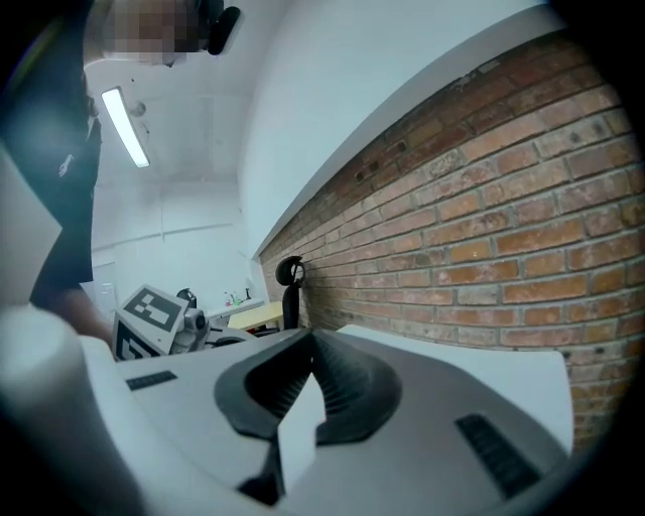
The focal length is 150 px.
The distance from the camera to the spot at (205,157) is 171 cm.
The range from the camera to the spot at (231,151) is 178 cm.
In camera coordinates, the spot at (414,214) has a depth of 39 cm.
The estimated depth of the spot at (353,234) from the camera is 61 cm.
